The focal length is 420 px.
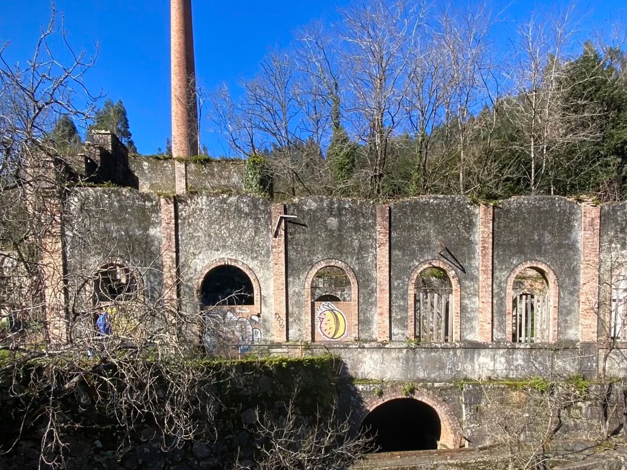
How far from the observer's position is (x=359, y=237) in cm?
1055

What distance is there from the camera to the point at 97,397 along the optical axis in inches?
255

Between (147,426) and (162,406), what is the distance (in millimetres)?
388

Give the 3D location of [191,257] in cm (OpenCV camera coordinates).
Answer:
(-296, 54, 1085)

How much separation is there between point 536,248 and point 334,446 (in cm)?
663

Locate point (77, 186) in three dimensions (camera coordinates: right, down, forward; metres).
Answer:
(-3.13, -0.68, 5.97)

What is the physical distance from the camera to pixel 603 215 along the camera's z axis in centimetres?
980

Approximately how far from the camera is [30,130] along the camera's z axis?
4.54 meters

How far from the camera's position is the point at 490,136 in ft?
56.5

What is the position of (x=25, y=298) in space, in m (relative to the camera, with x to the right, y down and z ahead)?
(-3.18, 0.69, 5.11)

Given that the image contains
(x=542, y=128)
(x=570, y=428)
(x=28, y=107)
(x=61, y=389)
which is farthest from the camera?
(x=542, y=128)

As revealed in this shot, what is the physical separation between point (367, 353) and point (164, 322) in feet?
20.1

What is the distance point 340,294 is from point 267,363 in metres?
3.41

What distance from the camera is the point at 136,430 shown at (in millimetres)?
6797

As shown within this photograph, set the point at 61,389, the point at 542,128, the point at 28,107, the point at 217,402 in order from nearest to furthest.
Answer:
the point at 28,107 → the point at 61,389 → the point at 217,402 → the point at 542,128

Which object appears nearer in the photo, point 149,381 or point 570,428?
point 149,381

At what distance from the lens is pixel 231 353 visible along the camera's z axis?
33.5 ft

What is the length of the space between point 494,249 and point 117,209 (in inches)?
369

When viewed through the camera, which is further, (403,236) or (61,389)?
(403,236)

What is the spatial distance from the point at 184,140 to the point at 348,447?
14.6 m

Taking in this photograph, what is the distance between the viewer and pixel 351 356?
1031 centimetres

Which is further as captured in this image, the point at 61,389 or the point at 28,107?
the point at 61,389

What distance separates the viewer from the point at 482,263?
33.1ft
